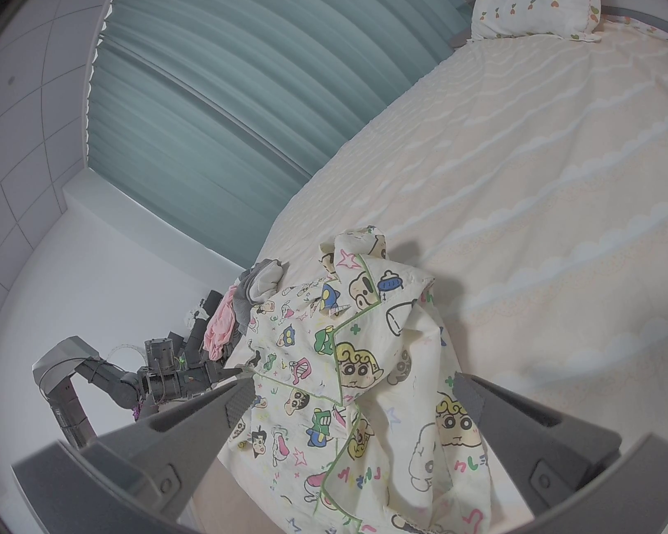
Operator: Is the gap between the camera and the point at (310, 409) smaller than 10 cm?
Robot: No.
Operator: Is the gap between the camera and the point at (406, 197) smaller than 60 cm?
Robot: Yes.
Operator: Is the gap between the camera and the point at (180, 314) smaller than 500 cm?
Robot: Yes.
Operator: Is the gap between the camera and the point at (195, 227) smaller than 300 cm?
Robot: Yes.
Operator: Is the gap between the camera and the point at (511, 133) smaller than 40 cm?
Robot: Yes.
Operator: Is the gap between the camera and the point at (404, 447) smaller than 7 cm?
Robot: No.
